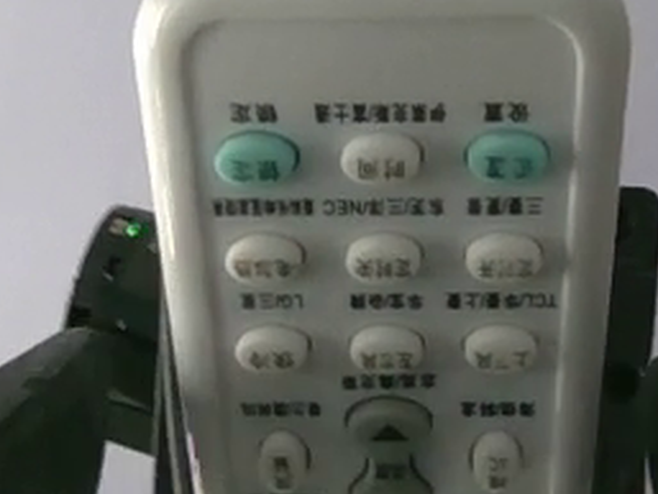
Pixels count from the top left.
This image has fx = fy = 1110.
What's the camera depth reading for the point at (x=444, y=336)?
0.124 m
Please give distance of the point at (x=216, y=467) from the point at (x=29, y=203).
0.644 m
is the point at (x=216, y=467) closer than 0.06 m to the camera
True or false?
False
